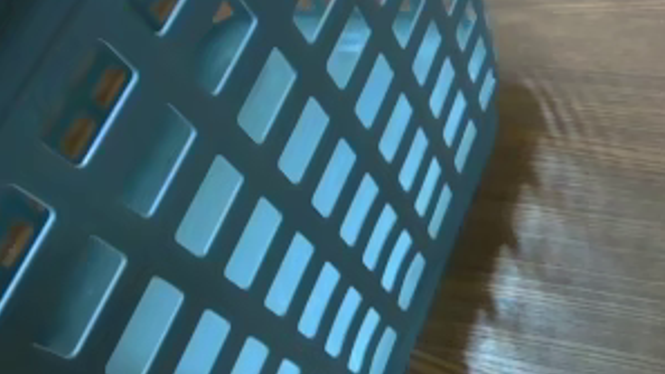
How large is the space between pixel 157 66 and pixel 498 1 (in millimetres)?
338

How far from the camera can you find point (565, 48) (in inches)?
16.40

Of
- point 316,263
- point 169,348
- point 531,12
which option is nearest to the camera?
point 169,348

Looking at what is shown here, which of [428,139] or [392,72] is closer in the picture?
[392,72]

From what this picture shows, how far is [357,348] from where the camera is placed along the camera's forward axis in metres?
0.287

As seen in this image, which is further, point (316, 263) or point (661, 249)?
point (661, 249)

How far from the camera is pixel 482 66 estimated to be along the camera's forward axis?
1.143 feet

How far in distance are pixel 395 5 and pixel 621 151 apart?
6.61 inches

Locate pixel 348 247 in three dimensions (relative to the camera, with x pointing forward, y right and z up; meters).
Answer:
(0.265, 0.006, -0.022)

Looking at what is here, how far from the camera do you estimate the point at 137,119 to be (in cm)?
16.9

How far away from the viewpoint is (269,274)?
223mm

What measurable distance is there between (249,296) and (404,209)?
0.102 metres

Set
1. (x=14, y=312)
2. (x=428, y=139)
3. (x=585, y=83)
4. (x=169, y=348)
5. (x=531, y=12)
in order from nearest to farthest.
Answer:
(x=14, y=312)
(x=169, y=348)
(x=428, y=139)
(x=585, y=83)
(x=531, y=12)

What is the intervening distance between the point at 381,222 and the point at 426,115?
51 mm

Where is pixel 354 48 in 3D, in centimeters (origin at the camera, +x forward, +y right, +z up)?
(24.7, 0.8, 4.6)

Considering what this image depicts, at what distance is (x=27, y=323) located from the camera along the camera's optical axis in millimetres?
155

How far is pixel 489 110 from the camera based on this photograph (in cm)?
37.3

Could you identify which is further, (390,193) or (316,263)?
(390,193)

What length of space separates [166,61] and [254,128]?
0.039 metres

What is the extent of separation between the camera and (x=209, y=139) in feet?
0.625

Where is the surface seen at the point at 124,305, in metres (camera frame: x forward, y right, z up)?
(0.176, -0.047, -0.028)

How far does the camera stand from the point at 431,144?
1.018 ft

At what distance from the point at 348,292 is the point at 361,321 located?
0.83 inches
